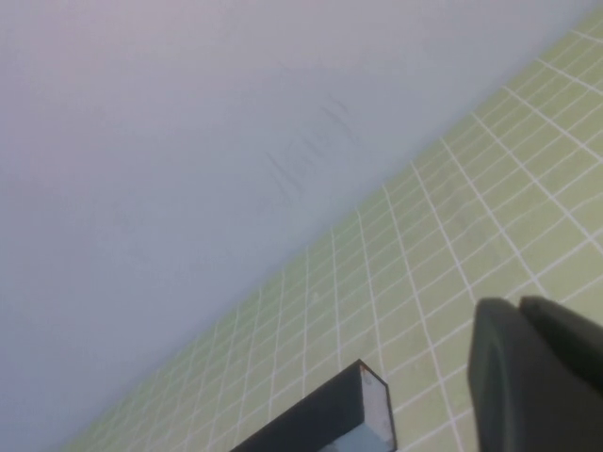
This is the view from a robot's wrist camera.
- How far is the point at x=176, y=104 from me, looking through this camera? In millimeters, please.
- ~719 mm
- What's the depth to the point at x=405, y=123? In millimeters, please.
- ~739 mm
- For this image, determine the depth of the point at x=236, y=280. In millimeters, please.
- ~849 mm
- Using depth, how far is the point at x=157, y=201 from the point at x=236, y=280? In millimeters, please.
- ~163 mm
